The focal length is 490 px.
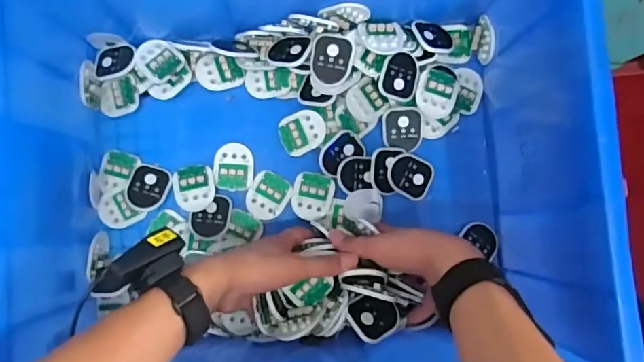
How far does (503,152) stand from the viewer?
1.952ft

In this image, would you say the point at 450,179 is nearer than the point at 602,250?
No

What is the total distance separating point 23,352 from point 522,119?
54.5 centimetres

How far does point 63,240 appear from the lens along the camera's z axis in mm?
529

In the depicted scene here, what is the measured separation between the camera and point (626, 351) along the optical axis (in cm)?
39.2

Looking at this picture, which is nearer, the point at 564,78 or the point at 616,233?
the point at 616,233

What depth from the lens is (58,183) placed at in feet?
1.678

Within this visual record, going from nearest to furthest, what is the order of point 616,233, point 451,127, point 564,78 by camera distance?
point 616,233, point 564,78, point 451,127

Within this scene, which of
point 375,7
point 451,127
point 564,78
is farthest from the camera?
point 451,127

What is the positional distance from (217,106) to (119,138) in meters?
0.131

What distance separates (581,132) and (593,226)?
3.18 inches

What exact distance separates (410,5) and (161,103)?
33.1cm

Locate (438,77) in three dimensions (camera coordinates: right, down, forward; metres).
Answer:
(0.144, -0.128, 0.614)

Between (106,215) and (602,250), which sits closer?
(602,250)

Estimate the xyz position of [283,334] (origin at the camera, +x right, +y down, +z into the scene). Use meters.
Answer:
(-0.040, 0.157, 0.501)

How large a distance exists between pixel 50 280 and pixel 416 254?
1.197 feet

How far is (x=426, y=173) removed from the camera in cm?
62.1

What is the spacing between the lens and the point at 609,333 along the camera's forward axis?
406 millimetres

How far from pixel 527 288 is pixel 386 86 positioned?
0.914ft

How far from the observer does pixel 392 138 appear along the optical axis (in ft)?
2.036

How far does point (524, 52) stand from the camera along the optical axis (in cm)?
53.4

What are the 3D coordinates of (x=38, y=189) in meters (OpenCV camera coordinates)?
(-0.280, 0.008, 0.474)

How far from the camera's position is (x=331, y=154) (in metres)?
0.603
